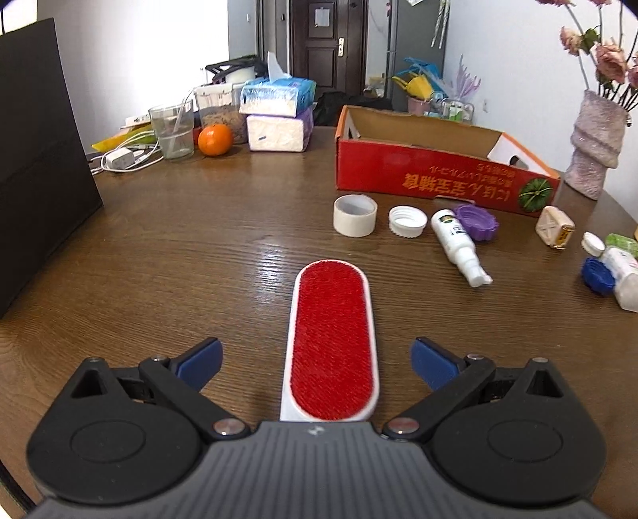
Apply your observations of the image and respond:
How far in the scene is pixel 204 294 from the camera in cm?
24.1

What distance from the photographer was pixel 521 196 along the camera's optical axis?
33.5cm

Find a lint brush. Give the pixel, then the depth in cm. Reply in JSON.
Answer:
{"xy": [330, 343], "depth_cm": 17.4}

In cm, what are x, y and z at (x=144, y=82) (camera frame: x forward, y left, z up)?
(219.2, 173.9, 184.4)

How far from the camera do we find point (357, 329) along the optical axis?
0.18 m

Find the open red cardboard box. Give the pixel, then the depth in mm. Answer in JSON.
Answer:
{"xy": [438, 175], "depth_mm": 341}

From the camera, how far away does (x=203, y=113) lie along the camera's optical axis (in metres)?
0.49

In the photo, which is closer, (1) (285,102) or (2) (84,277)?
(2) (84,277)

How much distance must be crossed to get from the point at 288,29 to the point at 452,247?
4784 mm

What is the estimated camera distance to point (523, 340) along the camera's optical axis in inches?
7.90

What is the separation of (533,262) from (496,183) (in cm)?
11.8

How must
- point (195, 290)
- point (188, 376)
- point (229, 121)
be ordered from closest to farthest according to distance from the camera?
point (188, 376) → point (195, 290) → point (229, 121)

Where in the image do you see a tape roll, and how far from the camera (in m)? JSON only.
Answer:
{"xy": [354, 214], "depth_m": 0.317}

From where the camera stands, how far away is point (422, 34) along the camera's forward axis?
6.837 ft

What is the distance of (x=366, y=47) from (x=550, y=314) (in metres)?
4.67

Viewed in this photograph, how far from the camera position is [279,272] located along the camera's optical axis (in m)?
0.26

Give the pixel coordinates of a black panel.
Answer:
[40, 159]

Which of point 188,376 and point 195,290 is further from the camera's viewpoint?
point 195,290

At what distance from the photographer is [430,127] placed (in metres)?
0.50

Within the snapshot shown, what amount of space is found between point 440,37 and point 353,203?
2.98 metres

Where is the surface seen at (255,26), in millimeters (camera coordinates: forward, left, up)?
(2479, 692, 2660)

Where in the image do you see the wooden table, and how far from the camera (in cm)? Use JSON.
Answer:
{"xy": [199, 248], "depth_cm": 28.8}
